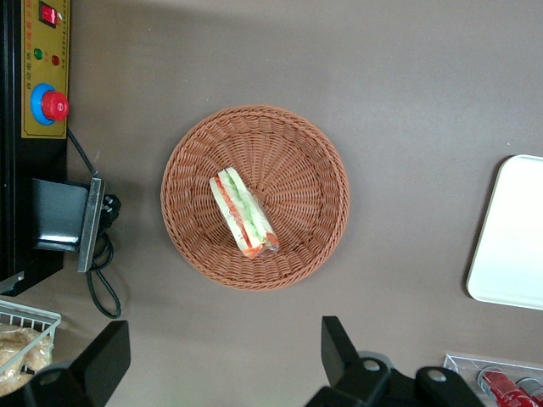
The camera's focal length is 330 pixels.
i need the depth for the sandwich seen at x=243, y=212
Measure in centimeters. 48.1
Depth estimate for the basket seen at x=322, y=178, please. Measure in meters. 0.538
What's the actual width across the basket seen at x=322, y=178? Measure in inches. 11.5
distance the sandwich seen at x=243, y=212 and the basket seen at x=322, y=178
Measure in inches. 5.8
